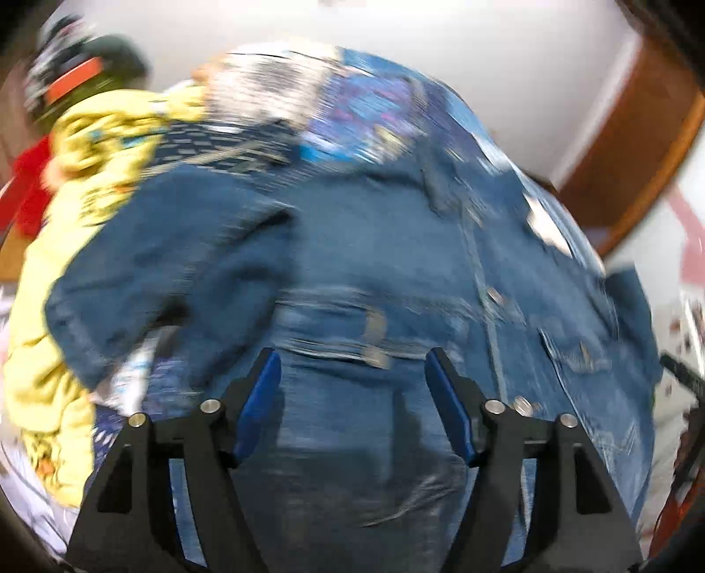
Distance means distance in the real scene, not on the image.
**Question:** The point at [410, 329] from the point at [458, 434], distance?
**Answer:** 0.111m.

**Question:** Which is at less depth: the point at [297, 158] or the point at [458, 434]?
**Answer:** The point at [458, 434].

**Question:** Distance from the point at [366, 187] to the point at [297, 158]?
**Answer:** 0.108m.

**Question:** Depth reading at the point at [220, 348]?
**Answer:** 0.171m.

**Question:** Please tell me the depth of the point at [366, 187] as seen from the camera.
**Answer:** 0.266m.

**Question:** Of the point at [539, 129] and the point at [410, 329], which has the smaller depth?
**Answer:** The point at [410, 329].

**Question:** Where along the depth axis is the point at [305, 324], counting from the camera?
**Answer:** 0.179m.

